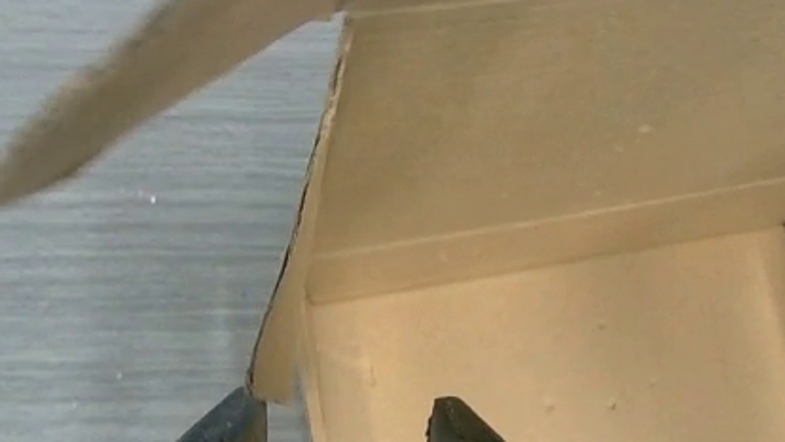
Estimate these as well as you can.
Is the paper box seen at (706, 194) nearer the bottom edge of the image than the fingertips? No.
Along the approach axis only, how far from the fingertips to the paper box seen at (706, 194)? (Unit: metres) Still 0.130 m.
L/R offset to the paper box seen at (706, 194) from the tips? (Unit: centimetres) Should be 13.5 cm to the right.
